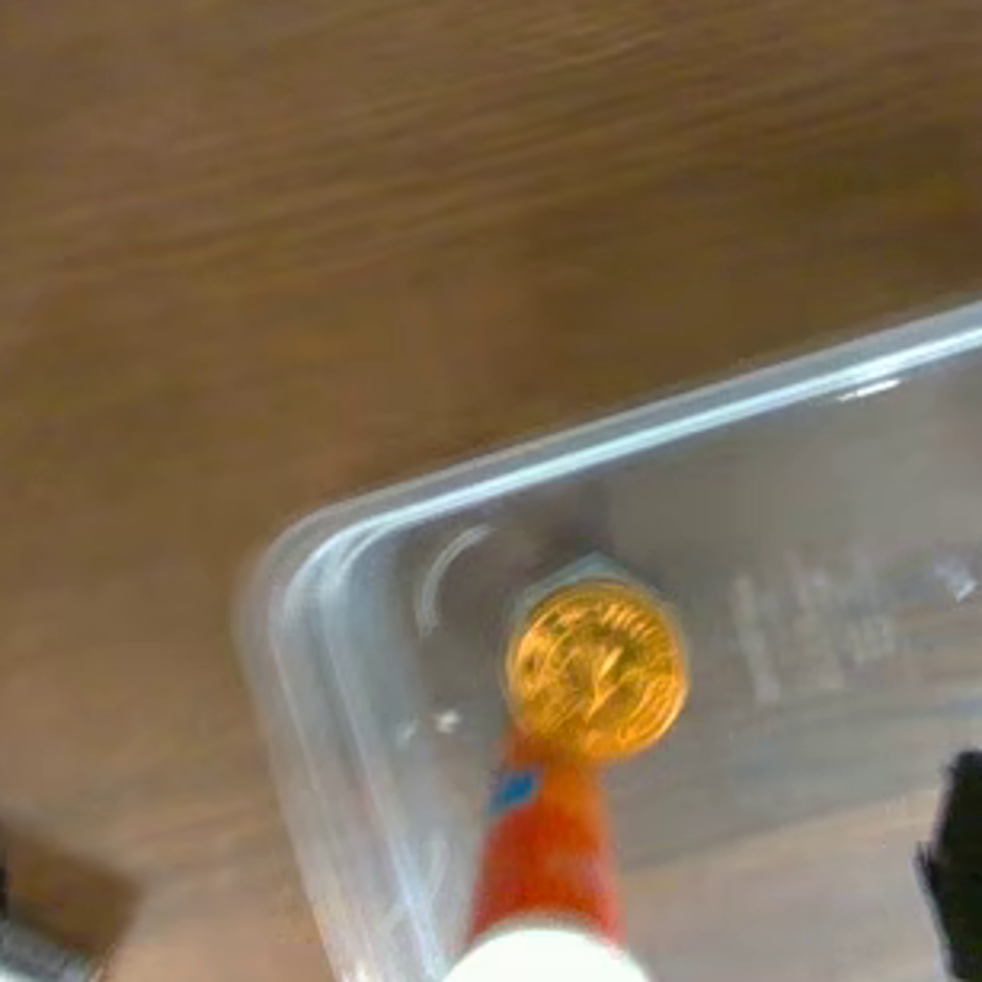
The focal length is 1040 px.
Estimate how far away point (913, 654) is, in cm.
28.2
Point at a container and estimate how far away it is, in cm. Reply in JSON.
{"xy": [967, 526], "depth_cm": 28.2}
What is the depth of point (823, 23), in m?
0.288
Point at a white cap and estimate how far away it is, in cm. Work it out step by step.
Location: (542, 970)
Opposite edges: (449, 969), (641, 969)
Apparent span = 641 - 449 = 192 px
True span ≈ 2.8 cm
Distance = focal length · true span / apparent span = 1040 · 2.8 / 192 = 15.2 cm
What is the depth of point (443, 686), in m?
0.290
